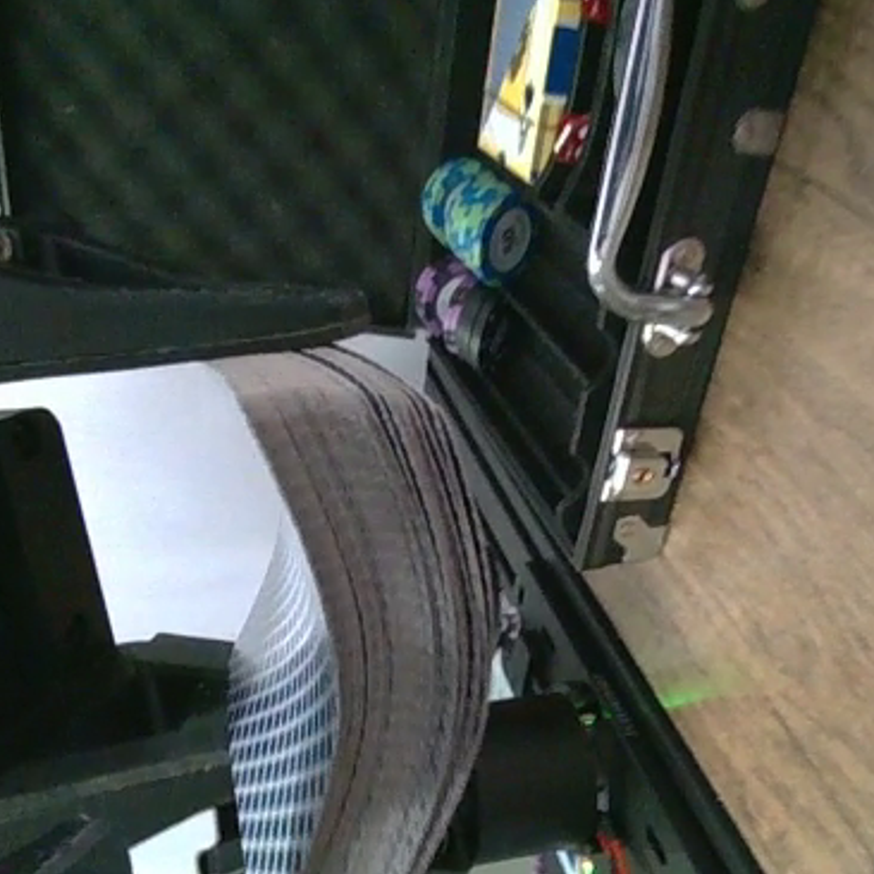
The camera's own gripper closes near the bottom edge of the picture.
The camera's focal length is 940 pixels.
I need to line up with the black case at (213, 118). How far sideways? Answer in cm.
Answer: left by 13.6 cm
Robot, how far up or down in your own frame do you need to shift to line up with the black case at (213, 118)? Answer in cm.
Answer: up by 6.5 cm
How far is the black case at (213, 118) from where the picture was taken? Answer in cm.
Answer: 43.6 cm
